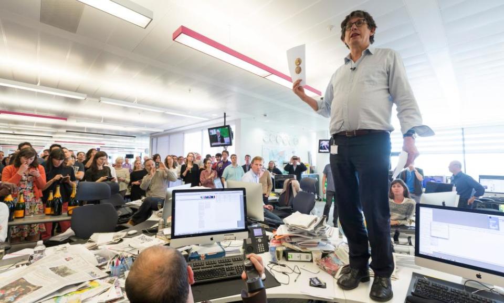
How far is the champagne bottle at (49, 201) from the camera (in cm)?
279.5
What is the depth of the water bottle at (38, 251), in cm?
148.1
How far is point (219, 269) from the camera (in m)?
1.347
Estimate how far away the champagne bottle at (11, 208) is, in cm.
250.8
